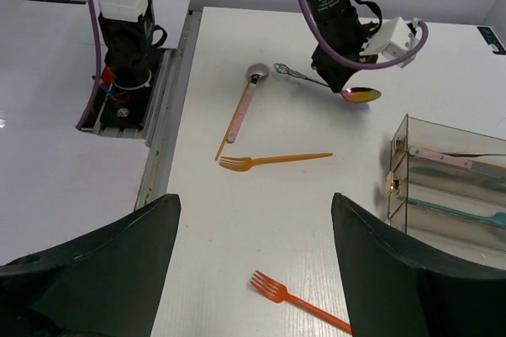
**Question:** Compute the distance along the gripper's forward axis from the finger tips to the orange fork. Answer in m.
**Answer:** 0.058 m

